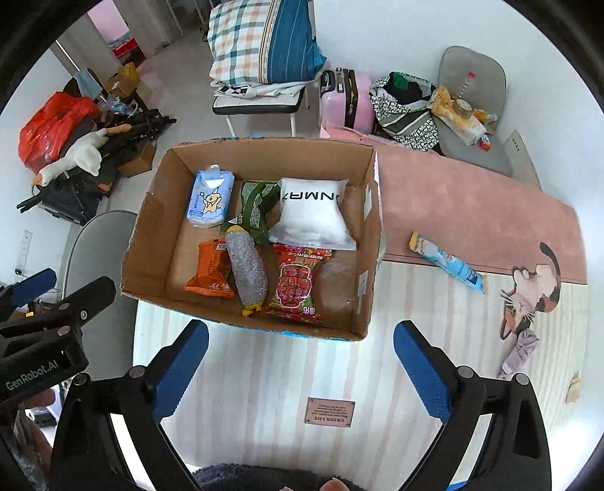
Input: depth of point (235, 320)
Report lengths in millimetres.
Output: 278 mm
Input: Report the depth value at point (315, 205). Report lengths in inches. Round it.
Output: 13 in
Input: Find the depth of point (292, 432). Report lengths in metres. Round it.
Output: 0.31 m
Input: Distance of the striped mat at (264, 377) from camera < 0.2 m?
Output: no
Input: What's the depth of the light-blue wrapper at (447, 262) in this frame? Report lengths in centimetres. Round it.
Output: 33 cm
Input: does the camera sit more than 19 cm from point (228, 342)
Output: yes
